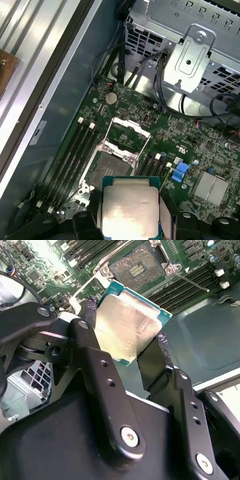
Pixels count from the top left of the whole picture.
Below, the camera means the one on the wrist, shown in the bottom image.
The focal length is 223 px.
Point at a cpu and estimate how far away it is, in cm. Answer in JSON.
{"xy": [128, 331], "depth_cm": 14.6}
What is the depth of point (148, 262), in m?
0.288
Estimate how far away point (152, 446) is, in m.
0.072
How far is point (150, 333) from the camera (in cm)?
14.6
